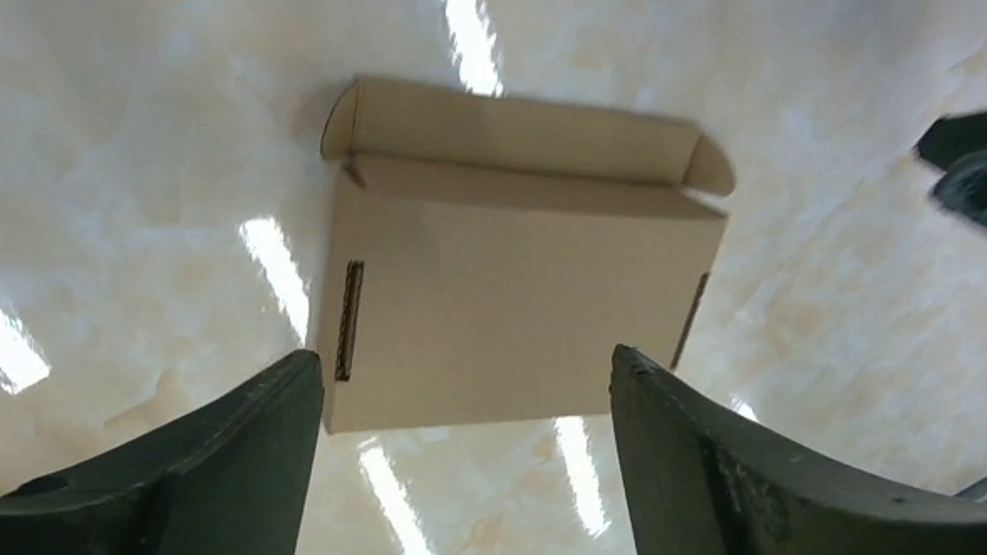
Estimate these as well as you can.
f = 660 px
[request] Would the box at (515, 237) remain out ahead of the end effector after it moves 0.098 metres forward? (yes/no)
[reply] no
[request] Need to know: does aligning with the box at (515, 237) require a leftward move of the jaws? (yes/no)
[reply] no
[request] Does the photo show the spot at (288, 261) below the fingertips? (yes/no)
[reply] no
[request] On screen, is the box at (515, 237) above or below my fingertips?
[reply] above
